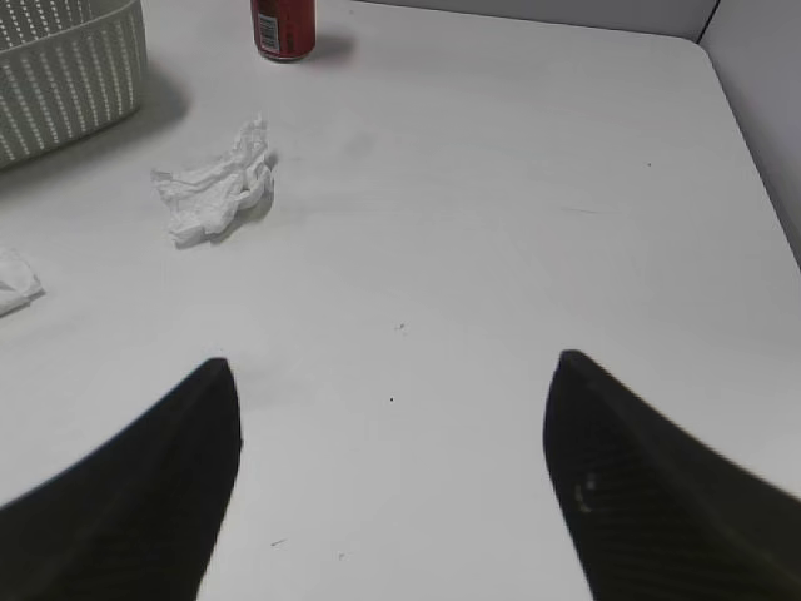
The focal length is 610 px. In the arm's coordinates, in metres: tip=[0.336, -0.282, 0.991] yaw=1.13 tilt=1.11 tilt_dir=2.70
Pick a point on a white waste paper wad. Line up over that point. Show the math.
White waste paper wad: pixel (204, 197)
Where the gripper would land: below the image
Gap right in the image ≈ -0.131 m
Gap up in the image ≈ 0.276 m
Image right, in the arm's axes = (cos(yaw), sin(yaw)) = (cos(1.13), sin(1.13)) = (0.427, 0.904)
Image up, in the arm's axes = (-sin(yaw), cos(yaw)) = (-0.904, 0.427)
Move = gap right · image right + gap up · image up = -0.131 · (0.427, 0.904) + 0.276 · (-0.904, 0.427) = (-0.305, -0.001) m
New position = tip + move = (0.336, -0.282) + (-0.305, -0.001) = (0.031, -0.283) m
Distance to move = √((-0.305)² + (-0.001)²) = 0.305 m
Already lined up (within 0.02 m)? 0.305 ≥ 0.02, so no
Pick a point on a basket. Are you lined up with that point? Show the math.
Basket: pixel (73, 55)
Where the gripper would land: below the image
Gap right in the image ≈ -0.217 m
Gap up in the image ≈ 0.338 m
Image right, in the arm's axes = (cos(yaw), sin(yaw)) = (cos(1.13), sin(1.13)) = (0.427, 0.904)
Image up, in the arm's axes = (-sin(yaw), cos(yaw)) = (-0.904, 0.427)
Move = gap right · image right + gap up · image up = -0.217 · (0.427, 0.904) + 0.338 · (-0.904, 0.427) = (-0.398, -0.052) m
New position = tip + move = (0.336, -0.282) + (-0.398, -0.052) = (-0.062, -0.334) m
Distance to move = √((-0.398)² + (-0.052)²) = 0.401 m
Lined up (within 0.02 m)? 0.401 ≥ 0.02, so no
